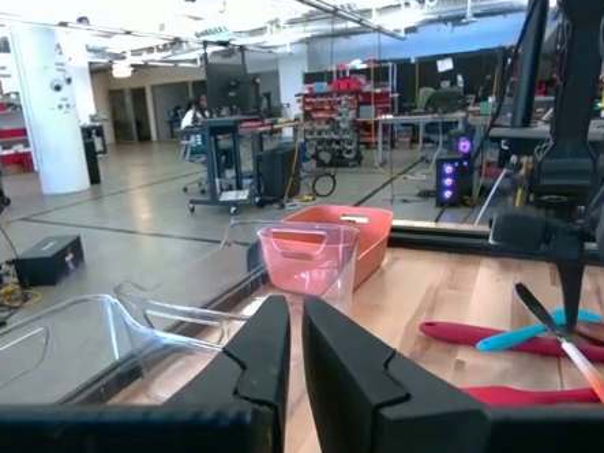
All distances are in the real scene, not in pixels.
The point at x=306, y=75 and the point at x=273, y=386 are 4.55 m apart.
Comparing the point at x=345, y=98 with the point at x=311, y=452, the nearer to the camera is the point at x=311, y=452.
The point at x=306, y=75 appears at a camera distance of 4.37 m.
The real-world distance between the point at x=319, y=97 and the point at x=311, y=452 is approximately 4.16 m.
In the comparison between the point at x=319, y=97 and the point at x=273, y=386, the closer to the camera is the point at x=273, y=386.
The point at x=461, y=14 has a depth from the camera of 4.40 m.
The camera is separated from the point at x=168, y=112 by 4.64 m.
